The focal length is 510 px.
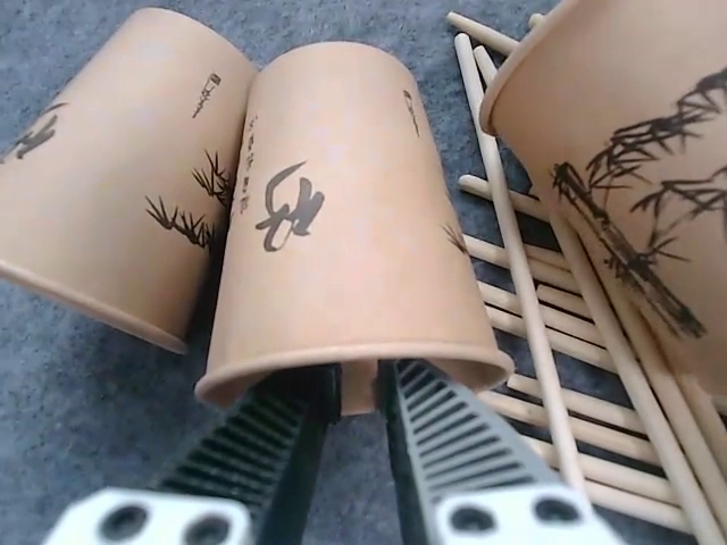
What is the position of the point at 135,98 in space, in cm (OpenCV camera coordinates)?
(-6.0, -4.5, 13.4)

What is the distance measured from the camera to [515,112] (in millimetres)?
120

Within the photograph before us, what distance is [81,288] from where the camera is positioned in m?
0.116

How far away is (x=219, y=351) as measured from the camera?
0.103 meters

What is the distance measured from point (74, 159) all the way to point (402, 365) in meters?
0.092

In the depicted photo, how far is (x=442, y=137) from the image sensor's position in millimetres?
177

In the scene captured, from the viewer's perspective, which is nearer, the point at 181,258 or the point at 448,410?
the point at 448,410

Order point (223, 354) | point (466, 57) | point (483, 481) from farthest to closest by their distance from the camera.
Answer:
point (466, 57) > point (223, 354) > point (483, 481)

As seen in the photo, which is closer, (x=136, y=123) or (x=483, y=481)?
(x=483, y=481)

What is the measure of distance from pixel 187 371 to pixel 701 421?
0.152m

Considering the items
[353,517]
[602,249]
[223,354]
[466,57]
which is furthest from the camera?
[466,57]

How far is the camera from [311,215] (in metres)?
0.107

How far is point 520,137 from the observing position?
123 mm

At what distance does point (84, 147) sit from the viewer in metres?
0.125

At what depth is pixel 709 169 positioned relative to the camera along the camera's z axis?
95 millimetres

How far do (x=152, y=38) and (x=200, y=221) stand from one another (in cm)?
5.3

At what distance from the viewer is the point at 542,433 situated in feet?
0.482

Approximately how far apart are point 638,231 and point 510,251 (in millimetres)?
48

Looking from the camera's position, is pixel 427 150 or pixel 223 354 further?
pixel 427 150

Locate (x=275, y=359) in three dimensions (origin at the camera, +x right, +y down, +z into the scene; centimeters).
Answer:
(-1.6, 1.6, 9.2)

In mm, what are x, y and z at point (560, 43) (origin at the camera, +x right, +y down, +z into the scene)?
(40, -46, 105)

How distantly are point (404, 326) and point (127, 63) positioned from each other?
0.107 meters

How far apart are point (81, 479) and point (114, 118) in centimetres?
11.9
